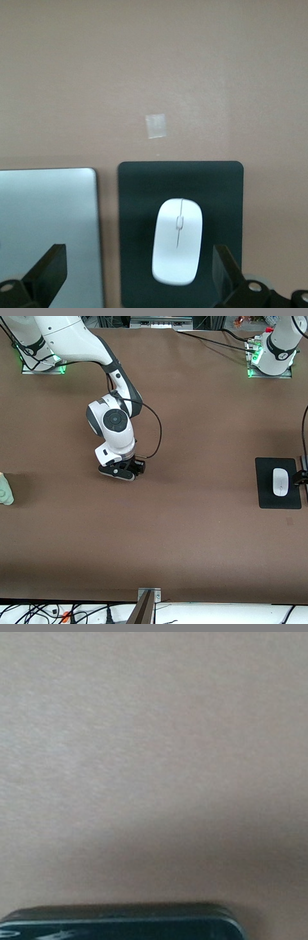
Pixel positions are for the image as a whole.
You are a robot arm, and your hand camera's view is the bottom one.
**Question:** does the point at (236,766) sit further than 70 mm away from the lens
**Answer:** yes

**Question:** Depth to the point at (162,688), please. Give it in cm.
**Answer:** about 15.4 cm

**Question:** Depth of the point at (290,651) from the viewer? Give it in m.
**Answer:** about 0.153 m

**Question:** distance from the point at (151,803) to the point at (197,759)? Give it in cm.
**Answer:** about 2.0 cm

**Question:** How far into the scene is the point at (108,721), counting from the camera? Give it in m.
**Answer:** about 0.154 m

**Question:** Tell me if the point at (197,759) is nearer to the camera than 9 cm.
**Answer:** no

